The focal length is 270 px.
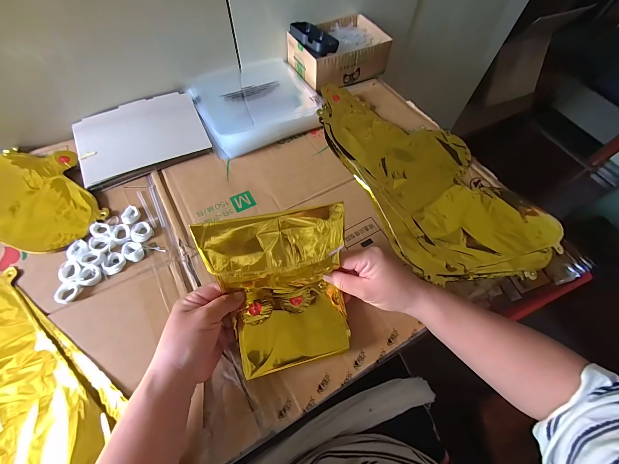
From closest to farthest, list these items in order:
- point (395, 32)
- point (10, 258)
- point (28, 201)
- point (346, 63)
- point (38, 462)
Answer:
point (38, 462), point (10, 258), point (28, 201), point (346, 63), point (395, 32)

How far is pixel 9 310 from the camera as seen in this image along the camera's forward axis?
0.342 m

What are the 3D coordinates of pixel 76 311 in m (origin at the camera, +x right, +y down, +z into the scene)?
(-0.300, 0.103, 0.348)

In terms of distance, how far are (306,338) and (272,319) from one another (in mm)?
46

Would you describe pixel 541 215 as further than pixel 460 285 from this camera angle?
Yes

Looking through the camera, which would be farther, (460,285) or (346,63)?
(346,63)

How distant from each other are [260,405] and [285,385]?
0.034m

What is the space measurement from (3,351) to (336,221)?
0.416m

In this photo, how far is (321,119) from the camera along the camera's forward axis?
19.66 inches

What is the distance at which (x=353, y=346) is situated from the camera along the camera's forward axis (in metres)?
0.342

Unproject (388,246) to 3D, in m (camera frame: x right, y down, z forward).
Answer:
(0.120, 0.022, 0.409)

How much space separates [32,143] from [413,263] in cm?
70.2

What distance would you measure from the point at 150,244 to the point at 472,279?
47.0 centimetres

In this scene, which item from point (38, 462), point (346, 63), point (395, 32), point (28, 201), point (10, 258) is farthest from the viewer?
point (395, 32)

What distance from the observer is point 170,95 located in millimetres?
552

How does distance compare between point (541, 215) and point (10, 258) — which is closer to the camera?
point (10, 258)

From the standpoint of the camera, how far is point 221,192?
44.3 centimetres

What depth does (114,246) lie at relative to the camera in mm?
385

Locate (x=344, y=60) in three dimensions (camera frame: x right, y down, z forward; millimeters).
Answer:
(69, -343, 542)

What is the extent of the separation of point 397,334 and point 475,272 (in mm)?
151

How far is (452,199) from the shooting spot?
1.474 feet

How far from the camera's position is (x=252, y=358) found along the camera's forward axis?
296 mm

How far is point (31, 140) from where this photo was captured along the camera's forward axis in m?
0.497
